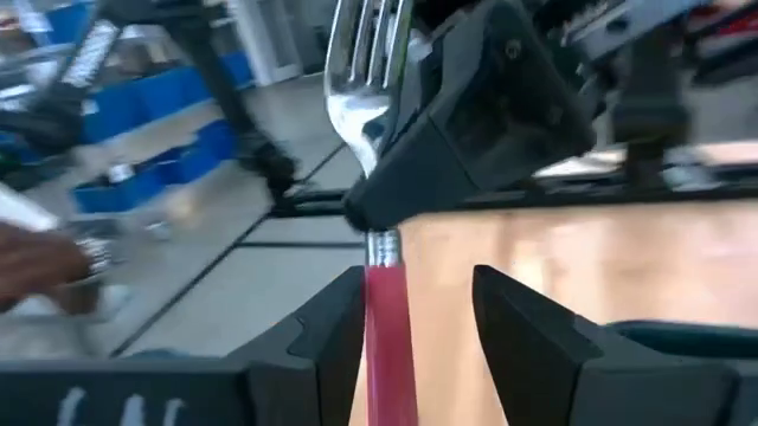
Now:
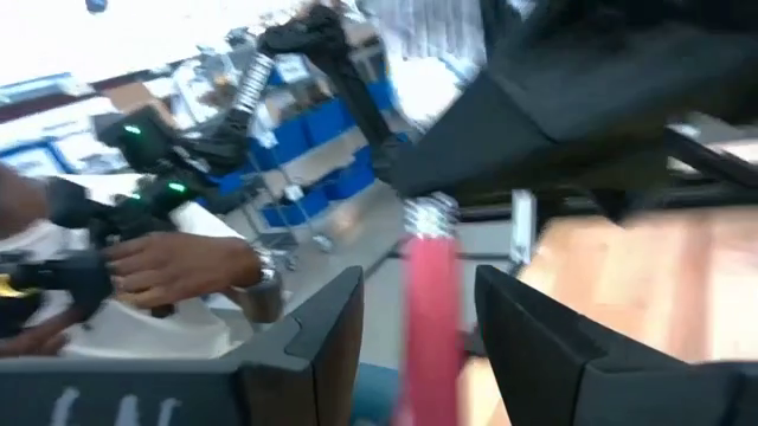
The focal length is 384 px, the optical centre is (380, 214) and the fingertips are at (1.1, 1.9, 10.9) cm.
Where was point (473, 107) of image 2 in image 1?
[421, 156]
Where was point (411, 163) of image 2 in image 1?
[376, 202]
